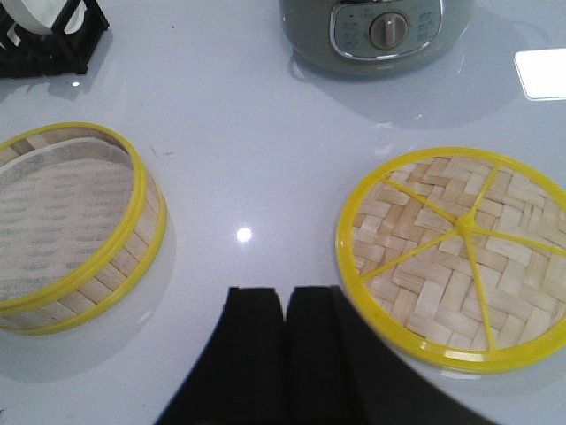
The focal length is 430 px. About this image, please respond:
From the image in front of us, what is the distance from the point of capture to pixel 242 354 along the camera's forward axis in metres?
0.085

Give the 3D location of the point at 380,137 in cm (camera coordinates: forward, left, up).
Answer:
(50.0, -11.5, 7.4)

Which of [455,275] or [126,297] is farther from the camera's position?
[126,297]

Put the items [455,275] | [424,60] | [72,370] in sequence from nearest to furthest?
[455,275] → [72,370] → [424,60]

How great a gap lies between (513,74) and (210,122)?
0.372m

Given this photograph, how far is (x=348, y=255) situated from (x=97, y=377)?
251mm

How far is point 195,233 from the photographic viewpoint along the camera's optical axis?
463 mm

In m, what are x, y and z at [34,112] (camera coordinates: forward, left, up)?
(0.611, 0.340, 0.124)

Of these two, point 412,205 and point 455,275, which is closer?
point 455,275

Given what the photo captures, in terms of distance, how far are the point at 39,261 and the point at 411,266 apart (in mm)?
354

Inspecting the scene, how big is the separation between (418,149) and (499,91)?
0.128 m

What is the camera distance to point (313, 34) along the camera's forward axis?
0.510 meters

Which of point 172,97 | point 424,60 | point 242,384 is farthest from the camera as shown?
point 172,97

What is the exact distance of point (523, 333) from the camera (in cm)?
34.1

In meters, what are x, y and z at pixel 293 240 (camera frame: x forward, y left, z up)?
(0.442, -0.013, -0.039)

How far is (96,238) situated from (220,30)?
0.379 meters

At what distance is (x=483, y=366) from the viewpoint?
1.103 ft

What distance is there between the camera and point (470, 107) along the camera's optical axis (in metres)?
0.506

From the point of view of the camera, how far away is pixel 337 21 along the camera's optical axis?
1.560ft

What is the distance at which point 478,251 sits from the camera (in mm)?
366

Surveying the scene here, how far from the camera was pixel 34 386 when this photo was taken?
39.6 centimetres

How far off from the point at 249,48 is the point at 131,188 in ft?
0.929

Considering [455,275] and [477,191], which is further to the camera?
[477,191]
